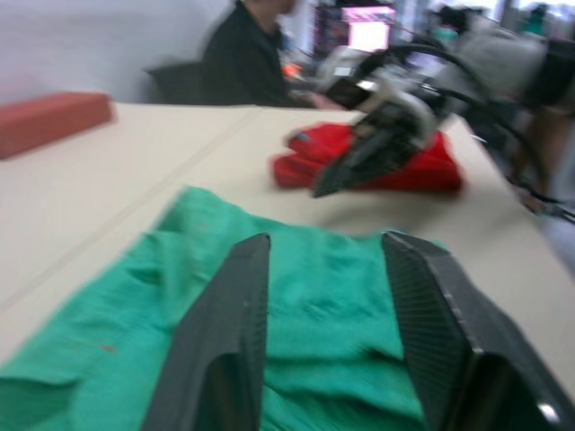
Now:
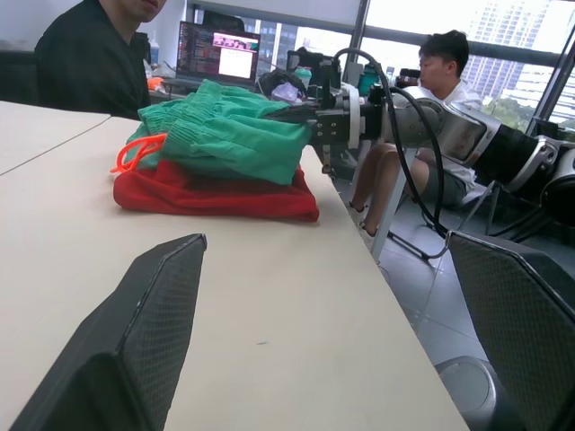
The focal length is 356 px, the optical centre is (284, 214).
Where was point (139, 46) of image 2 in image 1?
[277, 37]
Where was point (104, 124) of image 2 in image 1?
[251, 114]
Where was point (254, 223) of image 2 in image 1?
[396, 197]
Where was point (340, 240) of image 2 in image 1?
[492, 213]
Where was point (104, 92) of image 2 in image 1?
[250, 86]
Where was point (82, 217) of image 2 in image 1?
[243, 196]
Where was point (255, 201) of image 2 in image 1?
[396, 176]
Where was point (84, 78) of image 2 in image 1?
[233, 75]
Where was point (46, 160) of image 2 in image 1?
[212, 150]
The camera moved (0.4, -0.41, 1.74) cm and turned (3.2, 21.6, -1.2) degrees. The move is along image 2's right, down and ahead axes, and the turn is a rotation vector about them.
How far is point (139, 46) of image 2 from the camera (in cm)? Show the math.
In image 1: (277, 37)
Lens distortion: small
With the camera's turn undone = (277, 37) rotated by (-3.2, -21.6, 1.2) degrees = (141, 47)
Parallax in x = 141 - 139 = 2 px, too small to triangulate
Depth by eye ≈ 100.3 cm
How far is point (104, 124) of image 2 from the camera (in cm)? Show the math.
In image 1: (251, 114)
Lens distortion: small
With the camera's turn undone = (251, 114) rotated by (-3.2, -21.6, 1.2) degrees = (107, 123)
Parallax in x = 107 - 104 = 3 px, too small to triangulate
Depth by eye ≈ 71.8 cm
